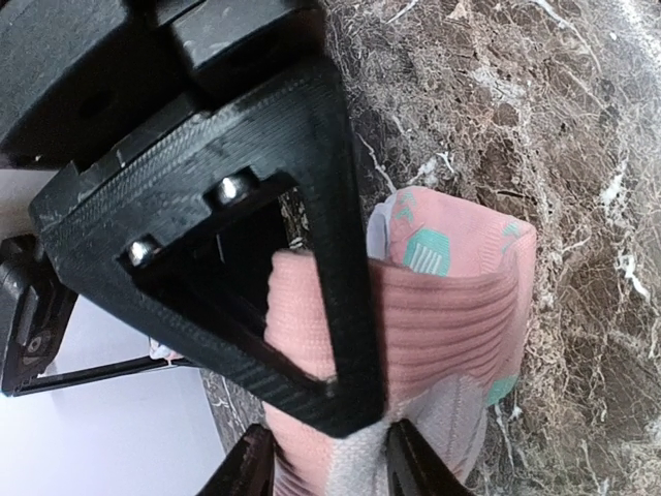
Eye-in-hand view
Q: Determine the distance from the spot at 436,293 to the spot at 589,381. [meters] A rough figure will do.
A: 0.17 m
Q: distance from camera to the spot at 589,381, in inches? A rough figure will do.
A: 6 in
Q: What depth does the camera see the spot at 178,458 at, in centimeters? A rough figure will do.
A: 53 cm
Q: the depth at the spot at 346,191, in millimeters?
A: 60 mm
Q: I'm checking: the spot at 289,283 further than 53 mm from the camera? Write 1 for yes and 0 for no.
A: 1
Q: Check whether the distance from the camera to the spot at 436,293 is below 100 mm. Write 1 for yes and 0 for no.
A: 1
